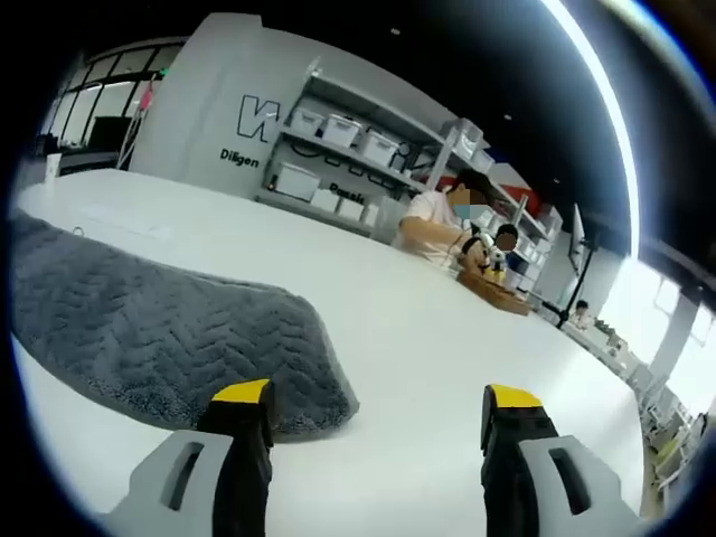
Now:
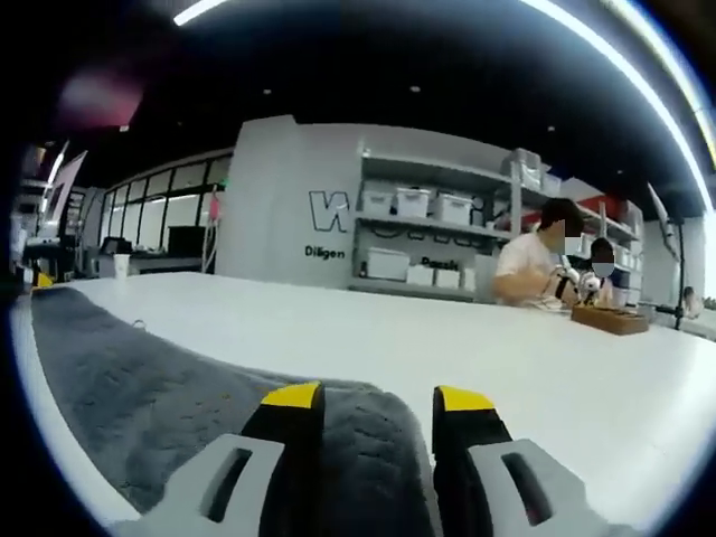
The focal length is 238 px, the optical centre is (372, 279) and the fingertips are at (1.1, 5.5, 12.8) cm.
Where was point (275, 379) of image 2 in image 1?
[212, 280]
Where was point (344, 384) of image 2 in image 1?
[264, 286]
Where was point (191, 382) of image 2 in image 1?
[146, 284]
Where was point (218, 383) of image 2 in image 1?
[169, 284]
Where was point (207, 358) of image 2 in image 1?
[152, 261]
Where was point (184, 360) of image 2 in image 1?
[133, 265]
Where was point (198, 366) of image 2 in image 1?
[148, 270]
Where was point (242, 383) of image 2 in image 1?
[188, 283]
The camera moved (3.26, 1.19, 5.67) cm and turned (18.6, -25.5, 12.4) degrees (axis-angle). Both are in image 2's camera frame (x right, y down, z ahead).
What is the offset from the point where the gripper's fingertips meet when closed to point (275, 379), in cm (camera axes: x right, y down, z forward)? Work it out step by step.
Match in image 1: (212, 280)
Lens distortion: too large to triangulate
Depth: about 18.4 cm
Right of the camera: about -8.5 cm
Down from the camera: about 8.9 cm
From the fingertips = (right, down, depth) - fingertips = (-8.5, 8.9, 18.4) - (1.1, 5.5, 12.8) = (-9.6, 3.4, 5.6) cm
Between the fingers? no
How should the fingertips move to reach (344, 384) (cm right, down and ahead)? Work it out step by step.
Match in image 1: (264, 286)
Lens distortion: too large to triangulate
Depth: about 19.3 cm
Right of the camera: about -2.5 cm
Down from the camera: about 9.2 cm
From the fingertips = (right, down, depth) - fingertips = (-2.5, 9.2, 19.3) - (1.1, 5.5, 12.8) = (-3.6, 3.7, 6.5) cm
Between the fingers? no
